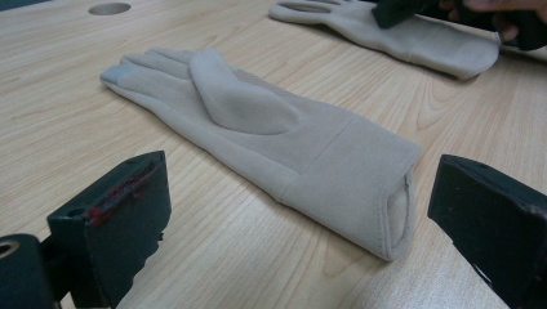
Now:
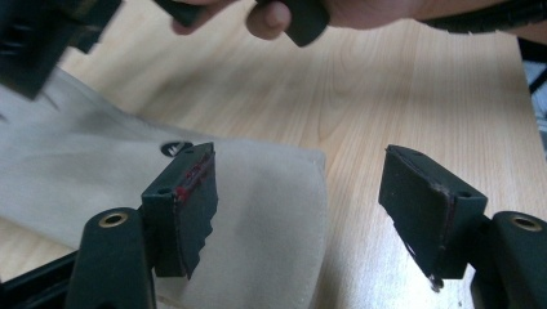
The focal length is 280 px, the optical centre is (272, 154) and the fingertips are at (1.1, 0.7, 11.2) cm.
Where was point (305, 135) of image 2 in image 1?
[404, 123]
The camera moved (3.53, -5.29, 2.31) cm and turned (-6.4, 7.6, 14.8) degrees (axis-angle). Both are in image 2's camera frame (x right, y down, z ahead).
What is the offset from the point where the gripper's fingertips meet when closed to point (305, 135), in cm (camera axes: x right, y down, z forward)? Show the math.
In image 1: (404, 123)
Lens distortion: small
Without the rotation = (404, 123) rotated by (6.4, -7.6, -14.8) degrees = (348, 66)
Parallax in y = 66 − 135 = -69 px
Pixels from centre = 66 − 154 = -88 px
Depth = (focal length × move down − pixels from centre × move ahead) ÷ parallax = (280 × (-5.29) − (-88) × 2.31) ÷ (-69) = (-1481.2 − (-203.28)) ÷ (-69) = -1277.92 ÷ (-69) = 18.5 cm
Right of the camera = (x − centre x) × depth ÷ focal length = (305 − 272) × 18.5 ÷ 280 = 2.2 cm
Down from the camera = (y − centre y) × depth ÷ focal length = (135 − 154) × 18.5 ÷ 280 = -1.3 cm
Offset = (right, down, depth) − fingertips = (2.2, -1.3, 18.5) − (1.1, 0.7, 11.2) = (1.1, -2.0, 7.3) cm
Between the fingers? no
